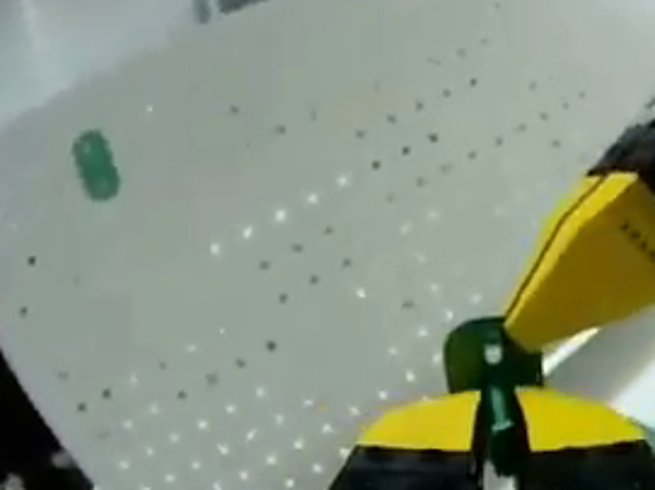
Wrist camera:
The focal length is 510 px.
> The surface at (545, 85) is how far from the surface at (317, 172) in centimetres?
20.9 centimeters
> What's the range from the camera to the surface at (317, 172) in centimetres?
35.8 centimeters
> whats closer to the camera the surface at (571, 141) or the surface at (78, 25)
the surface at (571, 141)
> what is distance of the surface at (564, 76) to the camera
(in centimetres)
39.3 centimeters
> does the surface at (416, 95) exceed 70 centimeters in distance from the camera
no
